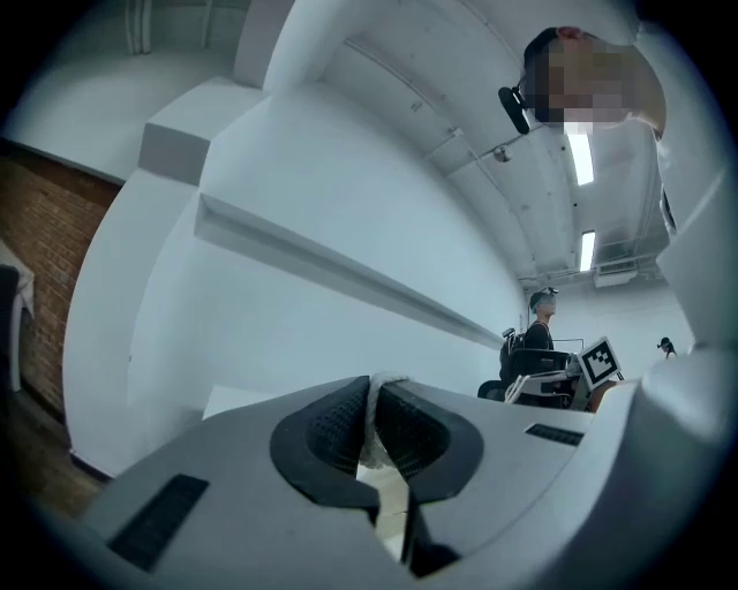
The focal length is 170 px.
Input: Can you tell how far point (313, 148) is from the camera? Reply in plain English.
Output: The camera is 0.9m from point (313, 148).
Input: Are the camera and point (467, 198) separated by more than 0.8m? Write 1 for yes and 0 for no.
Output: 1
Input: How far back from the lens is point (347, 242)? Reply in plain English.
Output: Maybe 0.9m.
